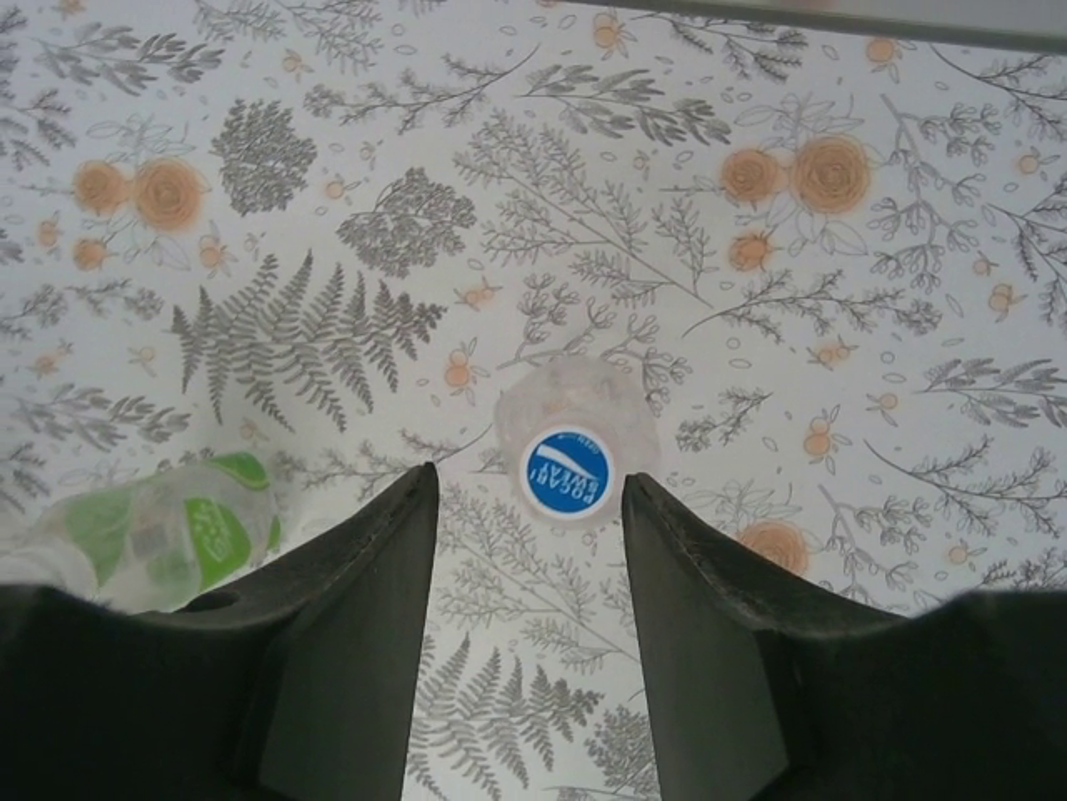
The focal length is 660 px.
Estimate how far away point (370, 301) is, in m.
0.360
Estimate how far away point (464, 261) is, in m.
0.355
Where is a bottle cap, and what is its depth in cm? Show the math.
Pixel: (569, 466)
Edges: (566, 426), (566, 521)
Apparent size = 521 - 426 = 95 px
Real size ~ 2.9 cm
Distance = focal length * real size / apparent size = 660 * 2.9 / 95 = 20.1 cm
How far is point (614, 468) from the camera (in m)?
0.194
